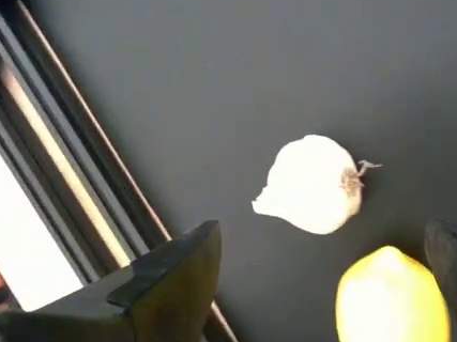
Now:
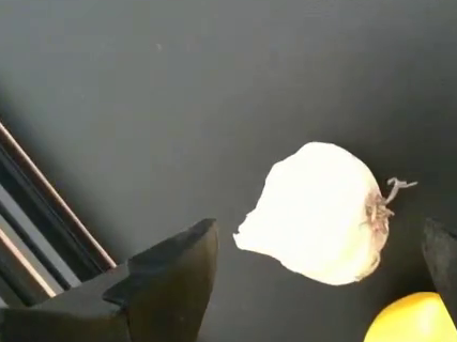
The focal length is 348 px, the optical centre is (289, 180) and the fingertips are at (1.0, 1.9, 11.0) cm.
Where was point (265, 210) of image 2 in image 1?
[276, 185]
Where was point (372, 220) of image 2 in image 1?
[345, 187]
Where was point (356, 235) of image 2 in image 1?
[336, 198]
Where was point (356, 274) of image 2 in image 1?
[335, 224]
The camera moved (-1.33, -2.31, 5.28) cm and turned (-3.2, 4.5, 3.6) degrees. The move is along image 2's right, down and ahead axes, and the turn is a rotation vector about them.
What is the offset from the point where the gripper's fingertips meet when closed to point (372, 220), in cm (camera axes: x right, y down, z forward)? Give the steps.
In image 1: (345, 187)
Lens distortion: small
Corrected for the turn = (345, 187) rotated by (3.2, -4.5, -3.6) degrees = (317, 165)
Shift in x = 317 − 372 = -55 px
Pixels from centre = 317 − 289 = 28 px
Depth = (focal length × move right − pixels from centre × move ahead) / shift = (348 × (-1.33) − 28 × 5.28) / (-55) = (-462.84 − 147.84) / (-55) = -610.68 / (-55) = 11.1 cm
Right of the camera = (x − centre x) × depth / focal length = (372 − 289) × 11.1 / 348 = 2.6 cm
Down from the camera = (y − centre y) × depth / focal length = (220 − 180) × 11.1 / 348 = 1.3 cm
From the fingertips = (right, down, depth) − fingertips = (2.6, 1.3, 11.1) − (1.0, 1.9, 11.0) = (1.6, -0.6, 0.1) cm
Between the fingers? yes
